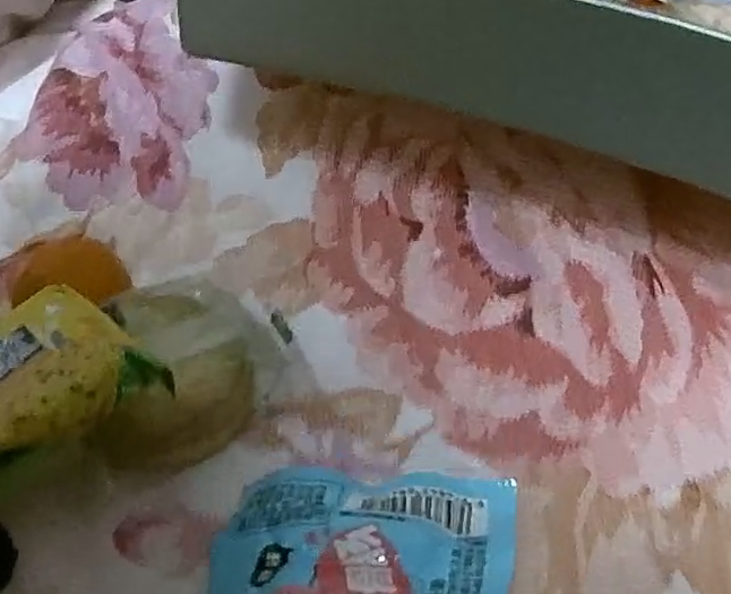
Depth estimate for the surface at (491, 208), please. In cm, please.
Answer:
Roughly 23.2 centimetres
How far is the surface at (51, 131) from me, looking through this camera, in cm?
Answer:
Roughly 29.0 centimetres
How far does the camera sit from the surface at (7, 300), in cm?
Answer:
Roughly 24.4 centimetres
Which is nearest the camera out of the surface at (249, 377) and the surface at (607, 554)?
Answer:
The surface at (607, 554)
